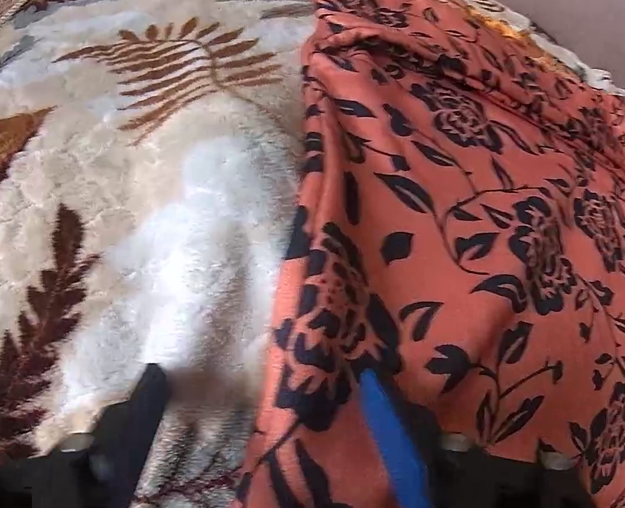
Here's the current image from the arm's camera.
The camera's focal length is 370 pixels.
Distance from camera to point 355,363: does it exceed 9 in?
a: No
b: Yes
a: No

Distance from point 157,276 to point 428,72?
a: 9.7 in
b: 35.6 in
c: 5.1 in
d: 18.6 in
a: 9.7 in

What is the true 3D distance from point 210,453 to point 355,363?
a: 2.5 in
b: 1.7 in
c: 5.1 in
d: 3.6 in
a: 2.5 in

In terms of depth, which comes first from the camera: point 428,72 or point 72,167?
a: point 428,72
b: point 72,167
b: point 72,167

